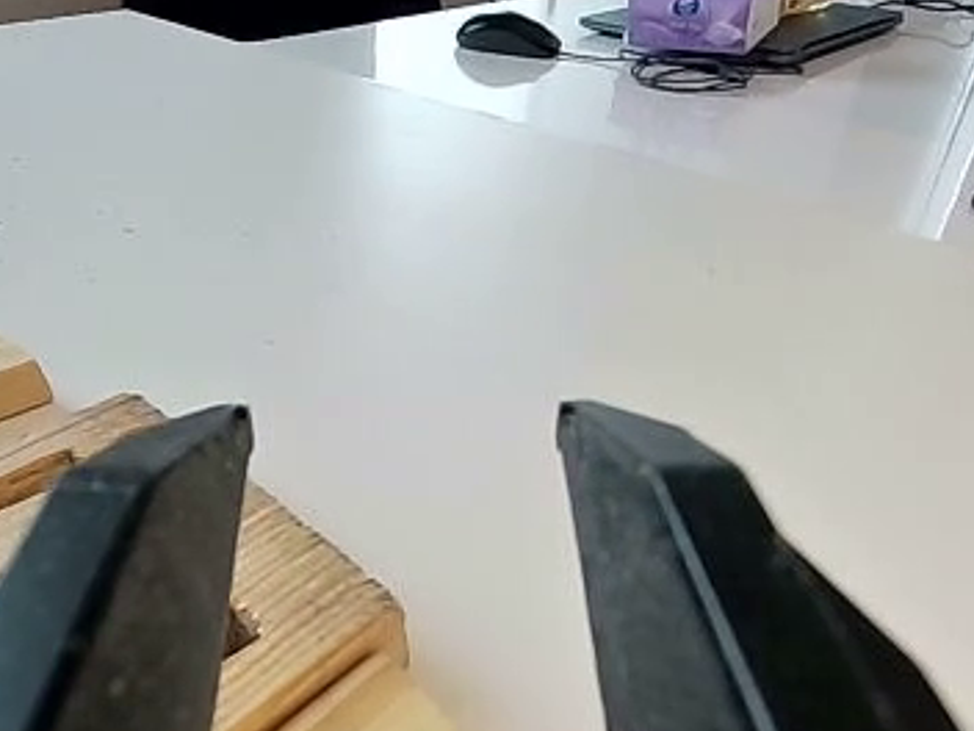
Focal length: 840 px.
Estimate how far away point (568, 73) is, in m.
0.746
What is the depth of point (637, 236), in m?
0.451
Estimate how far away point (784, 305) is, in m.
0.391
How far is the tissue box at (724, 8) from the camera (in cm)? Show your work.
Actual span ≈ 13.7 cm
Endpoints: (632, 4), (781, 11)
Span in the image = √((781 - 632)² + (11 - 4)²) = 149 px
Distance = focal length · actual span / span in the image = 840 · 13.7 / 149 = 77.2 cm
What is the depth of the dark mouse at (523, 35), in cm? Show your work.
Actual span ≈ 9.5 cm
Endpoints: (461, 29), (560, 39)
Span in the image = √((560 - 461)² + (39 - 29)²) = 100 px
Distance = focal length · actual span / span in the image = 840 · 9.5 / 100 = 79.8 cm
